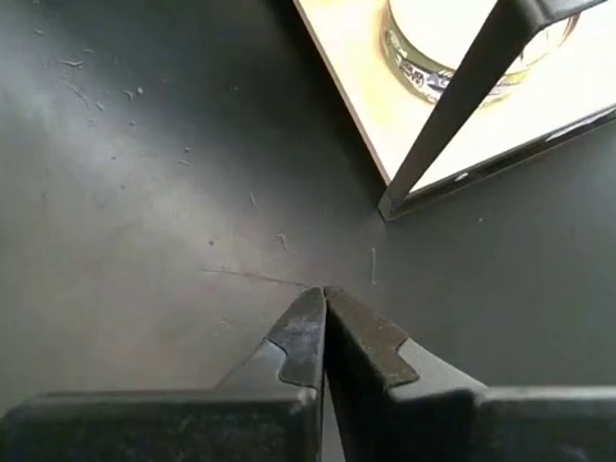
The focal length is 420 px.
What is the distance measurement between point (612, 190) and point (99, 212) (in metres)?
0.313

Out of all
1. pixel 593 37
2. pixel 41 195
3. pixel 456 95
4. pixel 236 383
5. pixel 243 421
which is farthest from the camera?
pixel 41 195

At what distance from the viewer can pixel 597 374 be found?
237mm

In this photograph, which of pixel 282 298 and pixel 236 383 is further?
pixel 282 298

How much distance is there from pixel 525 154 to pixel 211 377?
224 millimetres

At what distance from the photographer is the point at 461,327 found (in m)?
0.243

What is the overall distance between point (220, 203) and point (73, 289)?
0.346 ft

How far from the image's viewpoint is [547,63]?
0.225 meters

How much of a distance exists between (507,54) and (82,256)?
0.254 m

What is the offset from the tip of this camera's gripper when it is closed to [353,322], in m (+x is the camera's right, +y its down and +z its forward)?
(0.004, -0.001, -0.026)

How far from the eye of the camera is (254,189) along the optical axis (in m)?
0.261

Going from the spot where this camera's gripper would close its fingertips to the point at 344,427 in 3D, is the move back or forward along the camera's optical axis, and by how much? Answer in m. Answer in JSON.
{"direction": "back", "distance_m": 0.025}

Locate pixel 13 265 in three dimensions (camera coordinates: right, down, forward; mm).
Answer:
(-188, 22, 256)

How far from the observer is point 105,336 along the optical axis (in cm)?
24.6

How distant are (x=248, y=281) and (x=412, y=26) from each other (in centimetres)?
16.2

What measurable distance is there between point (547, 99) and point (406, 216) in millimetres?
94

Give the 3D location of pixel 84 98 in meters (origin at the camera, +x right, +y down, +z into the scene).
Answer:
(-0.152, -0.090, 0.276)

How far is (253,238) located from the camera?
255 mm

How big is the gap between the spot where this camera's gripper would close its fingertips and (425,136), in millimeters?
71

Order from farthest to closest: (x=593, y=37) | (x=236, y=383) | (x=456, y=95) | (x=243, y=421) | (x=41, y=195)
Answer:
(x=41, y=195) > (x=593, y=37) > (x=456, y=95) > (x=236, y=383) > (x=243, y=421)

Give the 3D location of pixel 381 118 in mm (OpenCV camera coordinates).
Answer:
(38, -59, 223)

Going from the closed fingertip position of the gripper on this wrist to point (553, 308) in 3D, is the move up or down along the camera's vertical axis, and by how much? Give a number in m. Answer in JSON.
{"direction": "down", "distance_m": 0.025}

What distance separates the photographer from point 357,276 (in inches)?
9.84

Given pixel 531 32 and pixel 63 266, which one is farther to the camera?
pixel 63 266

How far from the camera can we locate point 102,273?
253 millimetres

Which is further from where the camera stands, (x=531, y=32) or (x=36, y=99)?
(x=36, y=99)

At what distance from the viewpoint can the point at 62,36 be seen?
285 millimetres
